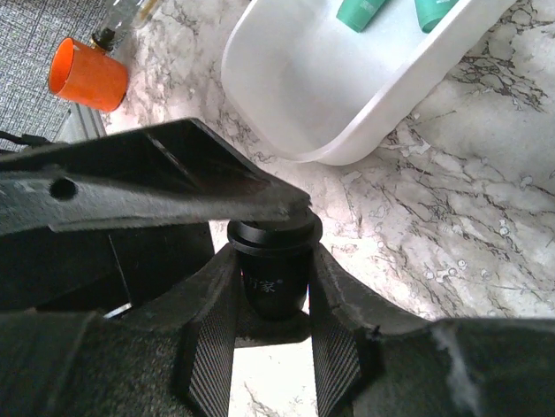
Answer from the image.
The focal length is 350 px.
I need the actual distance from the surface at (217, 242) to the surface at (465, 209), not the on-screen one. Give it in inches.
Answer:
9.4 in
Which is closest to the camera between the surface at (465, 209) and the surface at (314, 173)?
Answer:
The surface at (465, 209)
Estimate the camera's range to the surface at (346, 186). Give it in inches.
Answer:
11.3 in
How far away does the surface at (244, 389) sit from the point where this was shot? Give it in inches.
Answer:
12.7 in
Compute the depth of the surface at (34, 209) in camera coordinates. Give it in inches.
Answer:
4.5 in
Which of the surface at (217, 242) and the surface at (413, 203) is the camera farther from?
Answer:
The surface at (217, 242)
